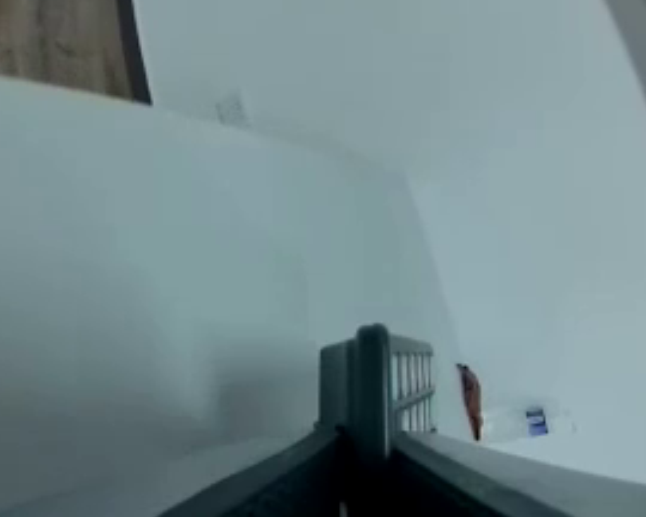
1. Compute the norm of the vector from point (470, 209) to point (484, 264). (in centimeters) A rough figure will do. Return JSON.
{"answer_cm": 12}
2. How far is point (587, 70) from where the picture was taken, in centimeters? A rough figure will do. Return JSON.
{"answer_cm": 55}
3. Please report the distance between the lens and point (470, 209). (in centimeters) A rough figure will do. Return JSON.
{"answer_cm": 69}
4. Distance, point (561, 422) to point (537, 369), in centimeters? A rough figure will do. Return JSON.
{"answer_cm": 15}
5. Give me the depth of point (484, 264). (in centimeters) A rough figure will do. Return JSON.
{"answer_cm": 69}
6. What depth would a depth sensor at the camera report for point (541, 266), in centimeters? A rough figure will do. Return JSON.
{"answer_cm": 65}
